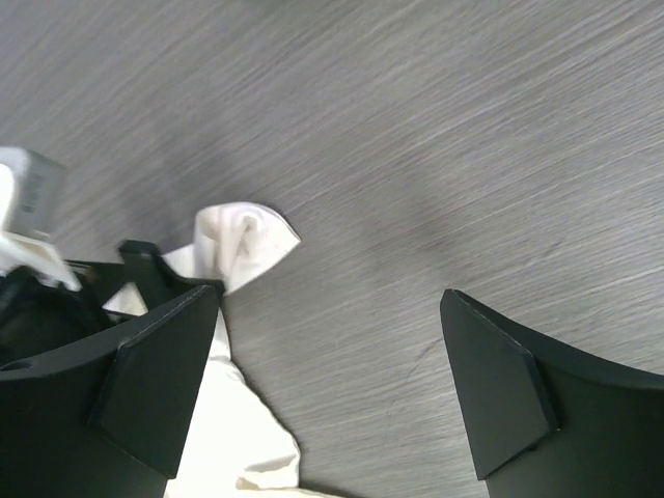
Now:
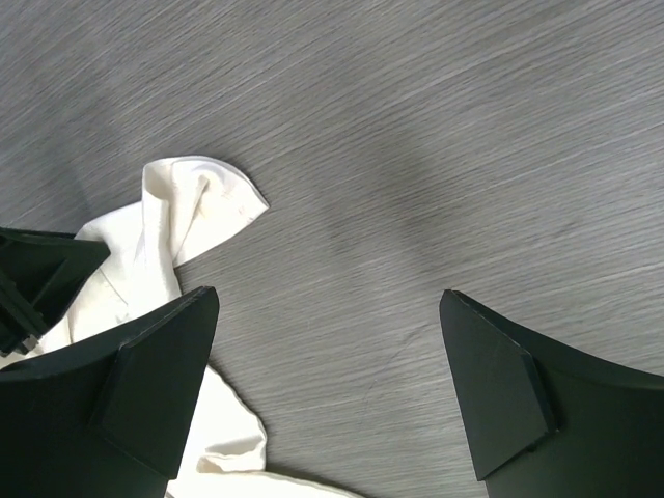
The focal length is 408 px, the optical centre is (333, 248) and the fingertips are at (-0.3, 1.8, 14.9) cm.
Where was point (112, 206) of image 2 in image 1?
[171, 248]
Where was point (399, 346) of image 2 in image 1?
[417, 360]
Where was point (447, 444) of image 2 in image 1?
[466, 454]
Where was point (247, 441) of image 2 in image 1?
[282, 460]
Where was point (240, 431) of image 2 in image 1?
[276, 451]
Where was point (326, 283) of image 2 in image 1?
[351, 306]
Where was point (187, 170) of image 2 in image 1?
[232, 214]
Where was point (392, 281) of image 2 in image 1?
[408, 301]
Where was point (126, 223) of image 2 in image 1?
[180, 261]
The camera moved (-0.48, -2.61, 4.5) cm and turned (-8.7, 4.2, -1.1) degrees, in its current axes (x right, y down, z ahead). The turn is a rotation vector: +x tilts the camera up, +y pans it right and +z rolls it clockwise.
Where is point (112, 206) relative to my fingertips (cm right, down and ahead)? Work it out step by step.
In image 1: (171, 248)
Lens distortion: small
Without the rotation = (171, 248) rotated by (8.7, -4.2, 1.1) degrees = (134, 181)
Disparity in y = 181 - 206 = -25 px
Pixels from centre = 181 - 248 = -67 px
Depth = (focal length * move down - pixels from centre * move ahead) / disparity = (408 * (-2.61) - (-67) * 4.5) / (-25) = (-1064.88 - (-301.5)) / (-25) = -763.38 / (-25) = 30.5 cm
Right of the camera ≈ -16.7 cm
Down from the camera ≈ -3.1 cm
From the fingertips = (right, down, depth) - fingertips = (-16.7, -3.1, 30.5) - (-0.3, 1.8, 14.9) = (-16.4, -4.9, 15.6) cm
Is that point where the fingertips would close? no
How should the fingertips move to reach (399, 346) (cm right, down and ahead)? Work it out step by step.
In image 1: (417, 360)
Lens distortion: small
Without the rotation = (417, 360) rotated by (8.7, -4.2, 1.1) degrees = (383, 296)
Disparity in y = 296 - 346 = -50 px
Pixels from centre = 296 - 248 = 48 px
Depth = (focal length * move down - pixels from centre * move ahead) / disparity = (408 * (-2.61) - 48 * 4.5) / (-50) = (-1064.88 - 216) / (-50) = -1280.88 / (-50) = 25.6 cm
Right of the camera = (x - centre x) * depth / focal length = (399 - 333) * 25.6 / 408 = 4.1 cm
Down from the camera = (y - centre y) * depth / focal length = (346 - 248) * 25.6 / 408 = 6.1 cm
From the fingertips = (right, down, depth) - fingertips = (4.1, 6.1, 25.6) - (-0.3, 1.8, 14.9) = (4.4, 4.3, 10.7) cm
Is that point where the fingertips would close? no
